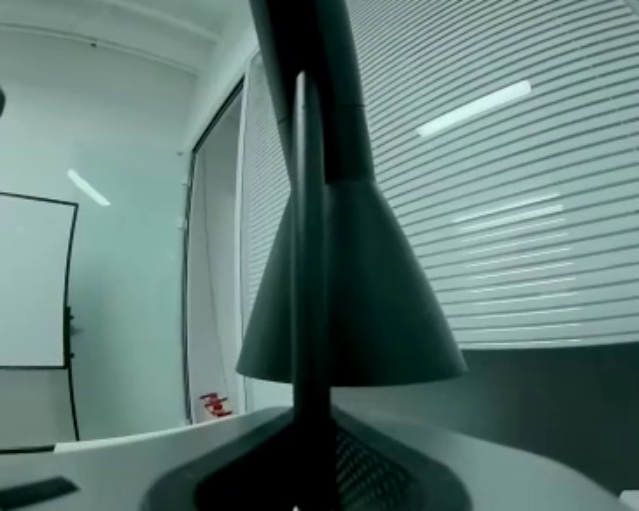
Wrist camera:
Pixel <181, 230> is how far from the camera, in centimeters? Looks like 168.7 cm.
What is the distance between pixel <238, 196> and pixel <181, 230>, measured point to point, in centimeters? It's about 89.4 cm.
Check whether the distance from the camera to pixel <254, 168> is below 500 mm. No.
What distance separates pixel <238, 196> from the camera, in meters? Close to 1.038 m.
